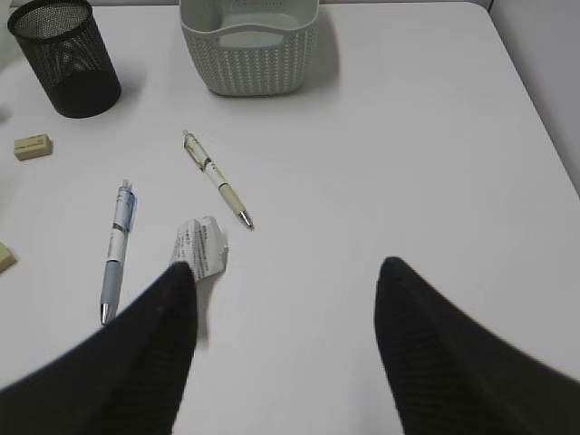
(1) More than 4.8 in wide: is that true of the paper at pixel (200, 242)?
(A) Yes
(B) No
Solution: B
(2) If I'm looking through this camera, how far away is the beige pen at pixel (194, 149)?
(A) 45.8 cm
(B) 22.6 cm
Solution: A
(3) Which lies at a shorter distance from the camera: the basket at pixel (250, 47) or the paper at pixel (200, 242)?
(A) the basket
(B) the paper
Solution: B
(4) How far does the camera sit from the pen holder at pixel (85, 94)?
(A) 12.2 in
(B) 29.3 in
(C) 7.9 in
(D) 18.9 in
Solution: D
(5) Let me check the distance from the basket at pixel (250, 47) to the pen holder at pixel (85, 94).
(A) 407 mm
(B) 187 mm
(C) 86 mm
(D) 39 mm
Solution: B
